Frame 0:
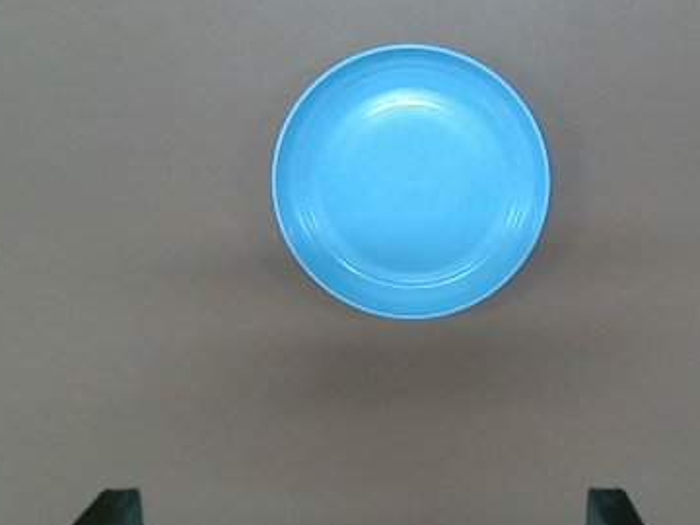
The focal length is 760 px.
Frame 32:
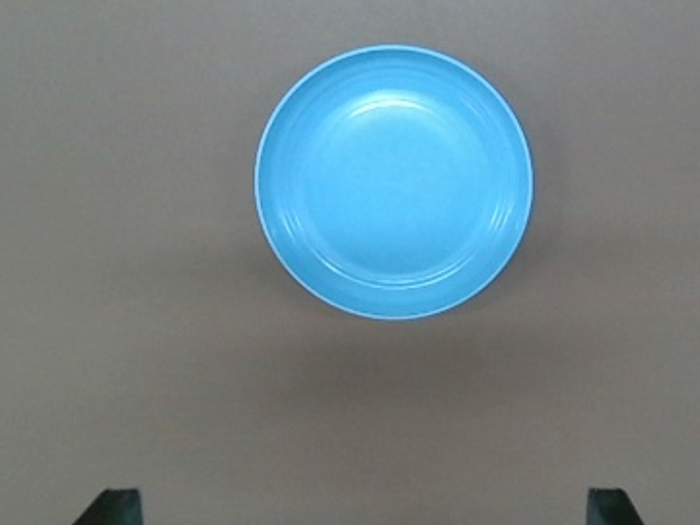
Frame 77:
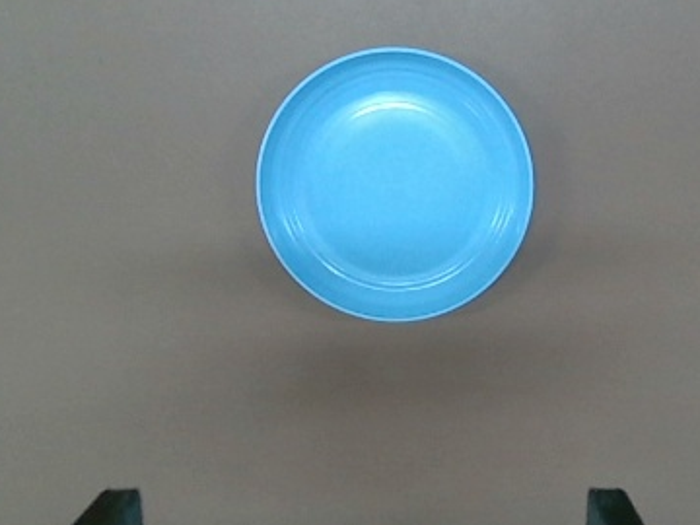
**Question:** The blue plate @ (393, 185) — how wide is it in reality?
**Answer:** It measures about 19.8 cm.

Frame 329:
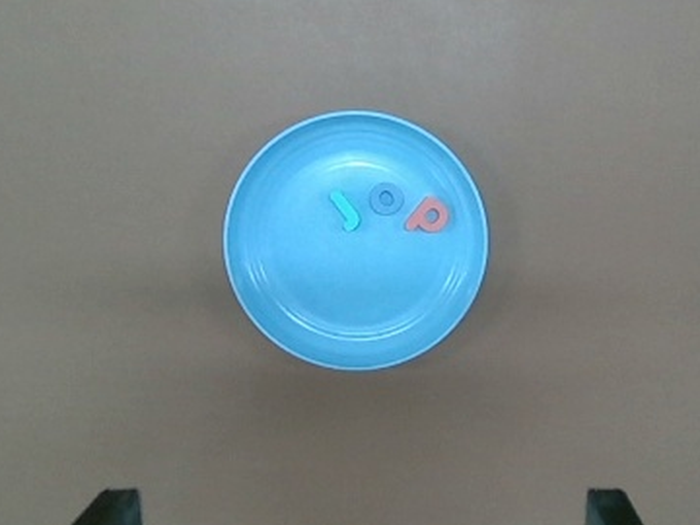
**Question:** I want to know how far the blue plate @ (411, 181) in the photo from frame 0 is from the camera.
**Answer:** I'd say 55.2 cm.

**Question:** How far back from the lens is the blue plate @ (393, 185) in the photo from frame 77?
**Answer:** It's 55.3 cm away.

